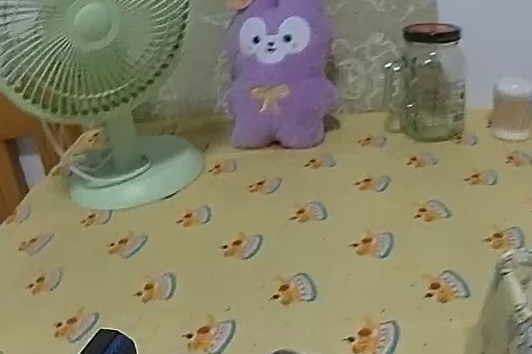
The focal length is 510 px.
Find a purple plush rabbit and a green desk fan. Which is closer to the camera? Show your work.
Purple plush rabbit: pixel (276, 68), depth ≈ 59.9 cm
Green desk fan: pixel (87, 39), depth ≈ 39.6 cm
Depths: 39.6 < 59.9
Answer: green desk fan
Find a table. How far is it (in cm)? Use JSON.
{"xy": [315, 252], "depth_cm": 43.4}
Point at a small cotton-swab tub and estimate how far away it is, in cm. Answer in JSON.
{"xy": [515, 109], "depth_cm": 61.1}
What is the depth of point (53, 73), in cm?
40.0
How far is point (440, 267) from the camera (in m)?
0.406
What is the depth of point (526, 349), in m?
0.198
